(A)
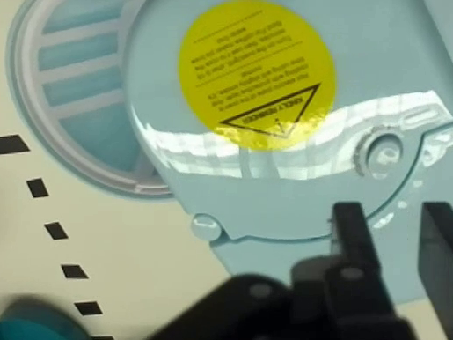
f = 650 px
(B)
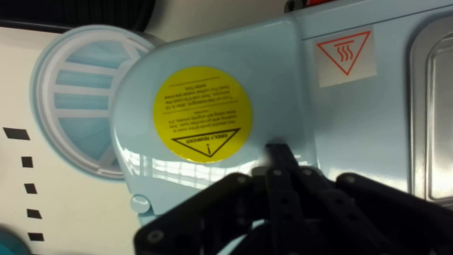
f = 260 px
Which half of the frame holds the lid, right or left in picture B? Left
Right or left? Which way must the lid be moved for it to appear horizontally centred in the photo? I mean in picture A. Left
